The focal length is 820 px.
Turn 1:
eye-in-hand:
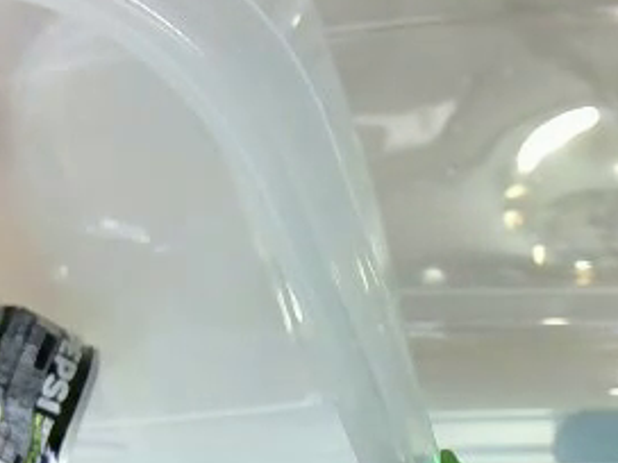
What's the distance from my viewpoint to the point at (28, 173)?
It's 30.5 centimeters away.

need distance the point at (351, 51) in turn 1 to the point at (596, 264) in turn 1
Just about 13.0 centimeters.

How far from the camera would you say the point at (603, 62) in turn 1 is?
That's 27.6 centimeters.

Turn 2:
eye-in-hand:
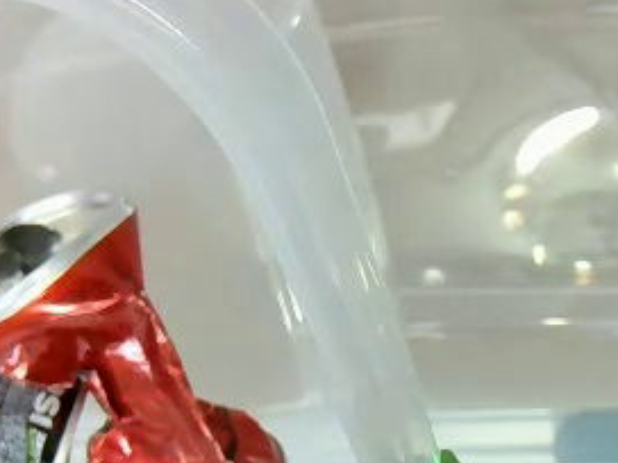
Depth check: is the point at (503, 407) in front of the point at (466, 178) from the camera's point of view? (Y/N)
N.

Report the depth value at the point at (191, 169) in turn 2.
Looks like 30.8 centimeters.

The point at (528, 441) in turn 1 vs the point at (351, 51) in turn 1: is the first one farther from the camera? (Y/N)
Y.

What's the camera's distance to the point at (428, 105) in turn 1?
Approximately 29.9 centimeters.

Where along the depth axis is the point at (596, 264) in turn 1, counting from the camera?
31.9 centimeters.

